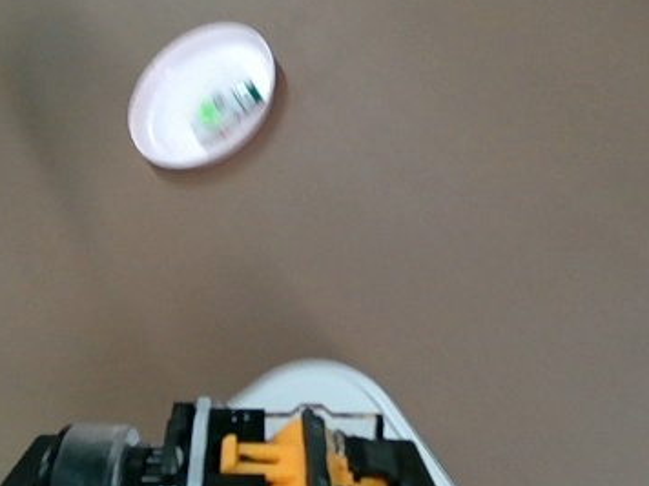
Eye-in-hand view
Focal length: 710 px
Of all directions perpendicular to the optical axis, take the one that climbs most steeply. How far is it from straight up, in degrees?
58°

